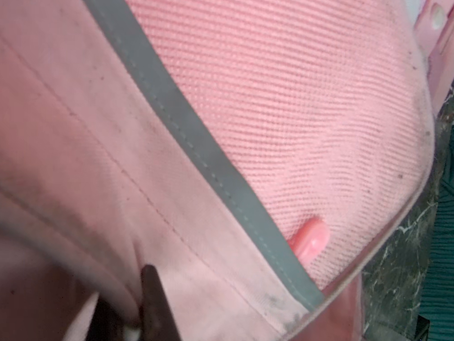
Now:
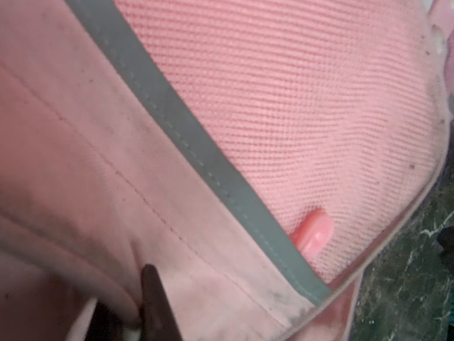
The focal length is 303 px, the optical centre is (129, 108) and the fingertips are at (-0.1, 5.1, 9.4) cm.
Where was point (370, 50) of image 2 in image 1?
[362, 63]
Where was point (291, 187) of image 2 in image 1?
[289, 192]
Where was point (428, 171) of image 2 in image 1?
[415, 181]
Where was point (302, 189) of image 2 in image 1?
[299, 194]
